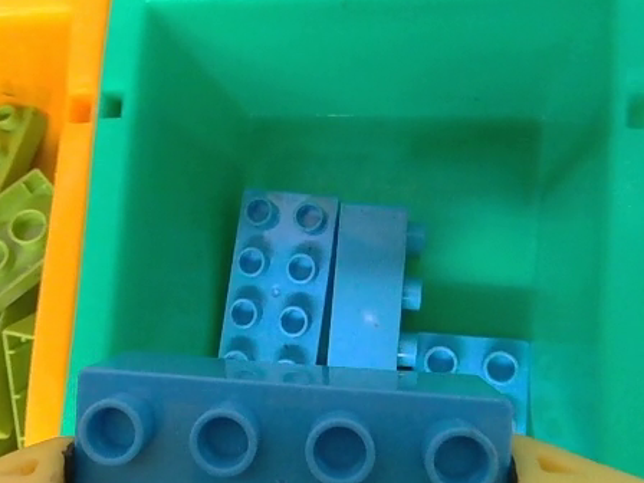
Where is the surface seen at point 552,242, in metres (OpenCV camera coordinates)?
(0.063, 0.000, 0.158)

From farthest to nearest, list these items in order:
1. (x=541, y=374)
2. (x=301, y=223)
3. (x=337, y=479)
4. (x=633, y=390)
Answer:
(x=301, y=223), (x=541, y=374), (x=633, y=390), (x=337, y=479)

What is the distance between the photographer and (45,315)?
13.0 cm

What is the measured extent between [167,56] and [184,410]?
9.9 centimetres

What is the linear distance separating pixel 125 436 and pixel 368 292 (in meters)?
0.09

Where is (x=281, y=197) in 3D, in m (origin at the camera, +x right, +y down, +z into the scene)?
(-0.013, -0.014, 0.180)

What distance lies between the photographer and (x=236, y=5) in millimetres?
131

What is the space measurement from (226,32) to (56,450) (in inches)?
4.14

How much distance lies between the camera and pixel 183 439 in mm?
76

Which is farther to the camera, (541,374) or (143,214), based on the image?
(541,374)

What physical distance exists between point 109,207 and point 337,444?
0.266 feet

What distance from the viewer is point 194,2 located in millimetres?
131

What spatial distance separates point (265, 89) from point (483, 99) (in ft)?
0.22

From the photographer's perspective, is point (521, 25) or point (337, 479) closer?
point (337, 479)

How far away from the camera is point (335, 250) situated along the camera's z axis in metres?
0.18

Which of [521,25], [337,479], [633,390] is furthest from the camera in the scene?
[521,25]

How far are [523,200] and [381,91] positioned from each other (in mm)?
57

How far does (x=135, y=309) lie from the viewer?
13.5 cm

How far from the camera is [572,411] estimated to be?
0.402 ft

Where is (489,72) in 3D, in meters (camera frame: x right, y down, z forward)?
(0.044, -0.044, 0.153)

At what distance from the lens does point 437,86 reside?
0.544 ft

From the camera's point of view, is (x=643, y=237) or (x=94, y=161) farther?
(x=94, y=161)

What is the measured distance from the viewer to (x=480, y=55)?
144 mm
